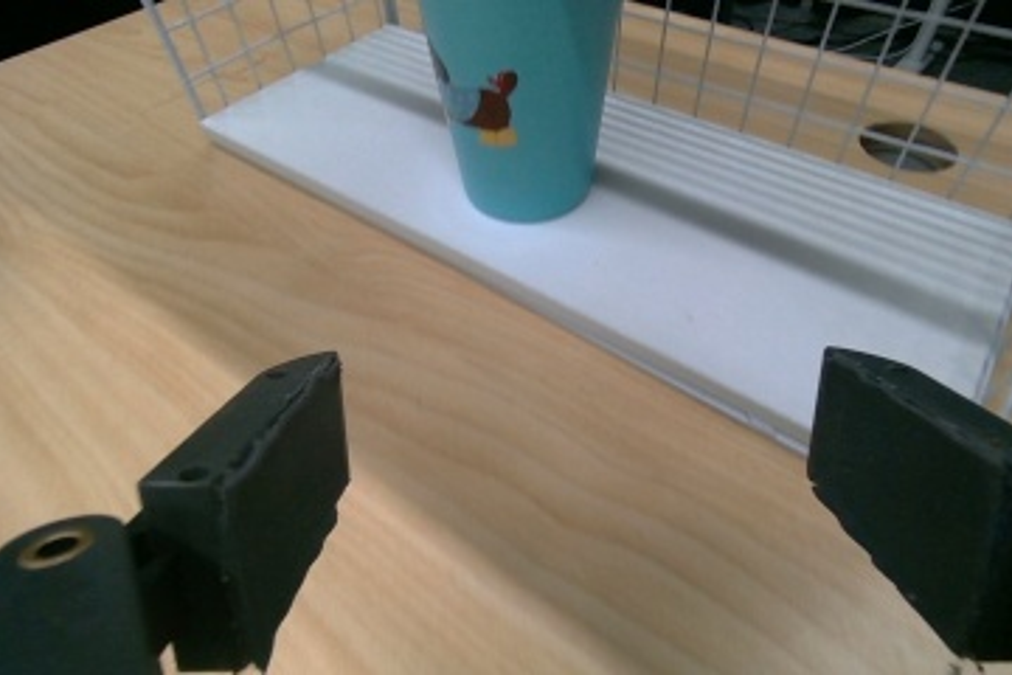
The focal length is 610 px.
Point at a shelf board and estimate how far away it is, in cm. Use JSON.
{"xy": [721, 299], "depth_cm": 24.5}
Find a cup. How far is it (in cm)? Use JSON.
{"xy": [532, 105], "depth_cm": 22.8}
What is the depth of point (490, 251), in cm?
26.7
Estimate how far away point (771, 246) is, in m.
0.264
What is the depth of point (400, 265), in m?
0.284
